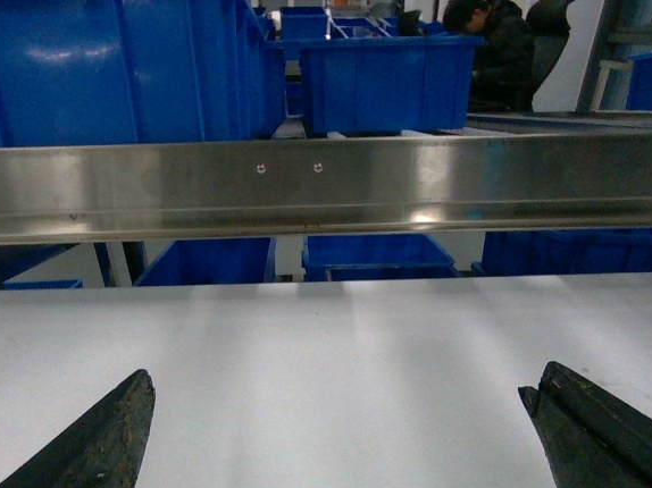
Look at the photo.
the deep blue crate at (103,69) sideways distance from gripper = left by 0.192 m
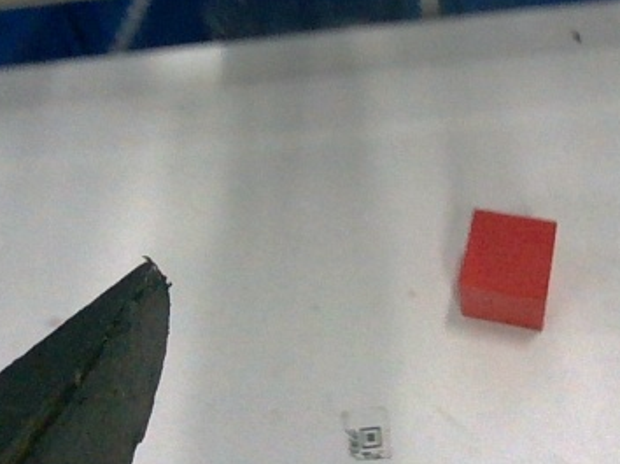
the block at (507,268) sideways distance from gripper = right by 0.032 m
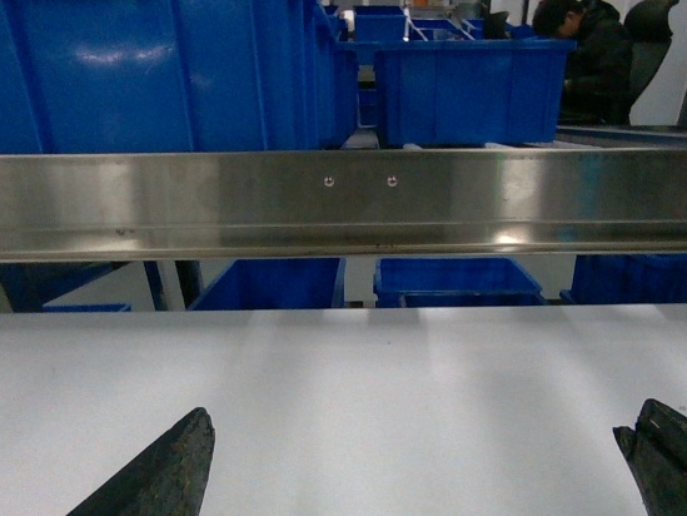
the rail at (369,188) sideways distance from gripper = left by 0.016 m
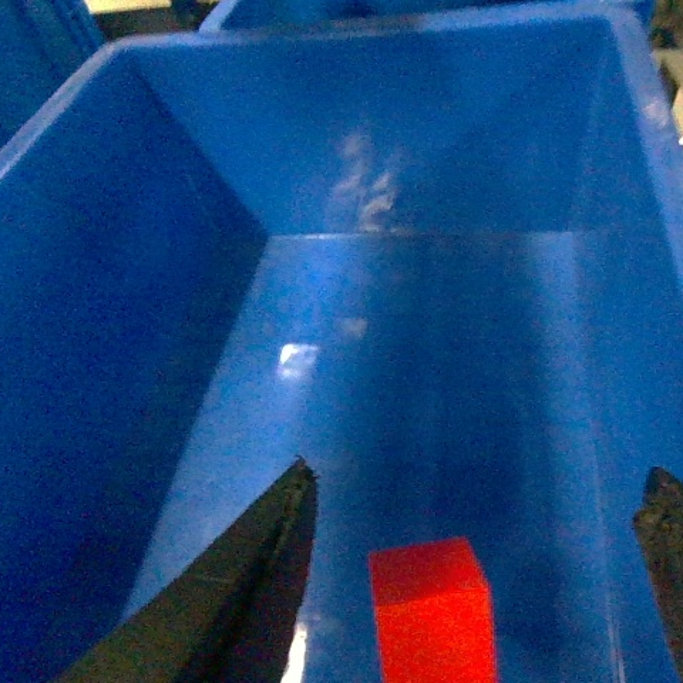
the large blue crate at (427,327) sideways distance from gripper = left by 0.014 m
